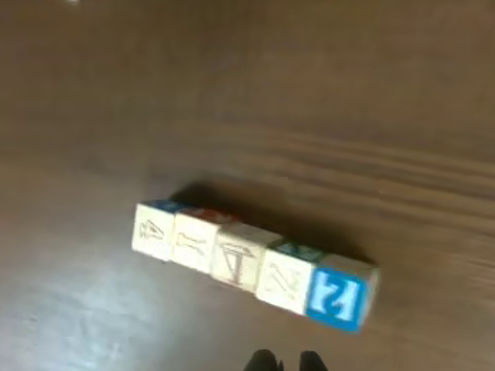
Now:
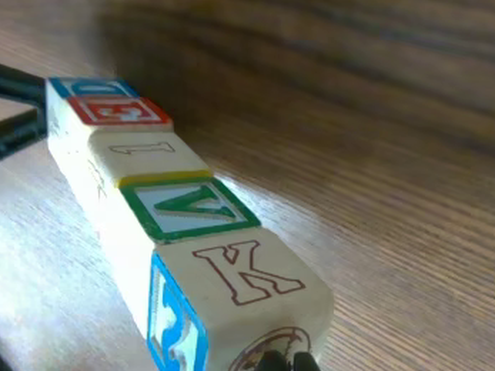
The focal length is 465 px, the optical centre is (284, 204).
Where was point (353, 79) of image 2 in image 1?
[324, 187]
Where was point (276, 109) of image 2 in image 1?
[280, 205]
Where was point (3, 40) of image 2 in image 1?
[38, 176]
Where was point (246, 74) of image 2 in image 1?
[260, 188]
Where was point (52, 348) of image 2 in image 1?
out of view
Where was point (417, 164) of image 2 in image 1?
[362, 224]
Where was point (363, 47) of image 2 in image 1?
[328, 172]
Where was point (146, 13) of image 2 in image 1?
[185, 157]
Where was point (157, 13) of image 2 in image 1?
[194, 157]
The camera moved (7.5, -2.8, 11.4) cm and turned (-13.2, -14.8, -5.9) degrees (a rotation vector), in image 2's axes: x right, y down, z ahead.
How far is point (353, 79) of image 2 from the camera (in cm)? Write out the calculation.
In image 1: (324, 187)
Lens distortion: small
Without the rotation = (324, 187) rotated by (13.2, 14.8, 5.9) degrees = (462, 83)
Shift in x = 462 − 353 = 109 px
Pixels from centre = 462 − 284 = 178 px
Depth = (focal length × move right − pixels from centre × move ahead) ÷ shift = (465 × 7.5 − 178 × 11.4) ÷ 109 = (3487.5 − 2029.2) ÷ 109 = 1458.3 ÷ 109 = 13.4 cm
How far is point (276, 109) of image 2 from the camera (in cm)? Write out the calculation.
In image 1: (280, 205)
Lens distortion: small
Without the rotation = (280, 205) rotated by (13.2, 14.8, 5.9) degrees = (410, 100)
Shift in x = 410 − 276 = 134 px
Pixels from centre = 410 − 284 = 126 px
Depth = (focal length × move right − pixels from centre × move ahead) ÷ shift = (465 × 7.5 − 126 × 11.4) ÷ 134 = (3487.5 − 1436.4) ÷ 134 = 2051.1 ÷ 134 = 15.3 cm
